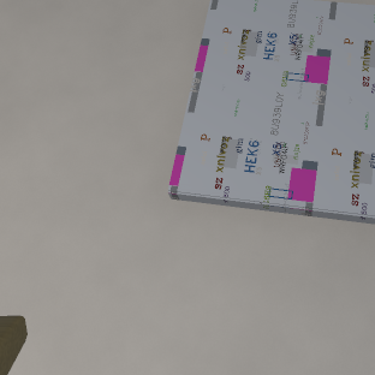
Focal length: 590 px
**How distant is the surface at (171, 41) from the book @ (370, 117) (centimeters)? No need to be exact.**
14 cm

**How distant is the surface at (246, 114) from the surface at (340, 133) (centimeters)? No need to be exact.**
6 cm

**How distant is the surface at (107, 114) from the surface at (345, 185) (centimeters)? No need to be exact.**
15 cm

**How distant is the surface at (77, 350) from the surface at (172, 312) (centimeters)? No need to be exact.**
5 cm

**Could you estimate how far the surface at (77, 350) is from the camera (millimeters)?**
315 mm

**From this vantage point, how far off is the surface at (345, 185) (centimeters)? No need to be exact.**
31 cm

